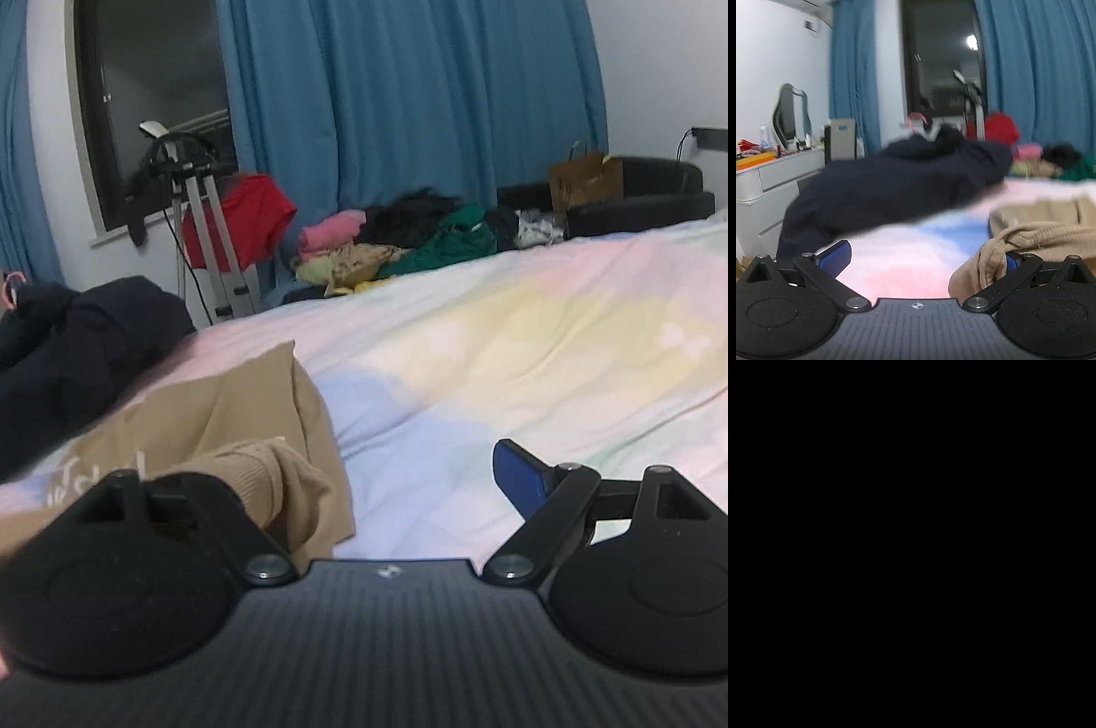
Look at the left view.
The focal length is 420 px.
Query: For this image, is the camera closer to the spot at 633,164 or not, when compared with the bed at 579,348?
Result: no
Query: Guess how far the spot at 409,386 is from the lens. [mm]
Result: 412 millimeters
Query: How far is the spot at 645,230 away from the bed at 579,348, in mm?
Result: 922 millimeters
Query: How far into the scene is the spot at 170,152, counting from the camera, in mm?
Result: 956 millimeters
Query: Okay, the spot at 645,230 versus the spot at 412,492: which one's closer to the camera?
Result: the spot at 412,492
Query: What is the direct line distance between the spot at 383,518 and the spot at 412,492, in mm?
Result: 32 millimeters
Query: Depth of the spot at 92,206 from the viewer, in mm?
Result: 1494 millimeters
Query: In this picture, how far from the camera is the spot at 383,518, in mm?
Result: 293 millimeters
